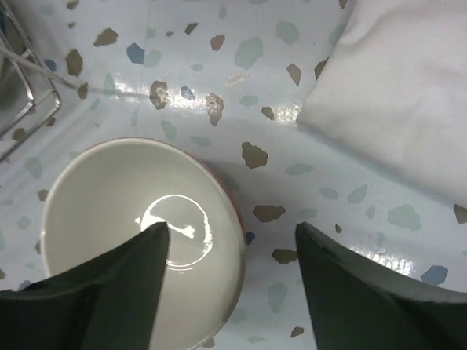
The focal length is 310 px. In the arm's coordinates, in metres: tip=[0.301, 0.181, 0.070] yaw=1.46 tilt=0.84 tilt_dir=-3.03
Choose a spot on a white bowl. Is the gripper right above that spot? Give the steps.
White bowl: pixel (127, 184)
Spot straight below the gripper: (252, 215)
Error right in the image ≈ -0.080 m
Error up in the image ≈ 0.019 m
Image right, in the arm's axes = (cos(yaw), sin(yaw)) = (cos(1.46), sin(1.46)) = (0.111, 0.994)
Image up, in the arm's axes = (-sin(yaw), cos(yaw)) = (-0.994, 0.111)
Move = error right × image right + error up × image up = -0.080 × (0.111, 0.994) + 0.019 × (-0.994, 0.111) = (-0.028, -0.077) m
Target = tip + move = (0.301, 0.181) + (-0.028, -0.077) = (0.273, 0.104) m
Length of the move = √((-0.028)² + (-0.077)²) = 0.082 m
Lined up (within 0.02 m)? 0.082 ≥ 0.02, so no
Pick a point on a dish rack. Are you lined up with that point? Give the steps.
Dish rack: pixel (36, 96)
Spot straight below the gripper: (252, 215)
Error right in the image ≈ -0.168 m
Error up in the image ≈ 0.086 m
Image right, in the arm's axes = (cos(yaw), sin(yaw)) = (cos(1.46), sin(1.46)) = (0.111, 0.994)
Image up, in the arm's axes = (-sin(yaw), cos(yaw)) = (-0.994, 0.111)
Move = error right × image right + error up × image up = -0.168 × (0.111, 0.994) + 0.086 × (-0.994, 0.111) = (-0.104, -0.157) m
Target = tip + move = (0.301, 0.181) + (-0.104, -0.157) = (0.197, 0.024) m
Length of the move = √((-0.104)² + (-0.157)²) = 0.188 m
Lined up (within 0.02 m)? 0.188 ≥ 0.02, so no
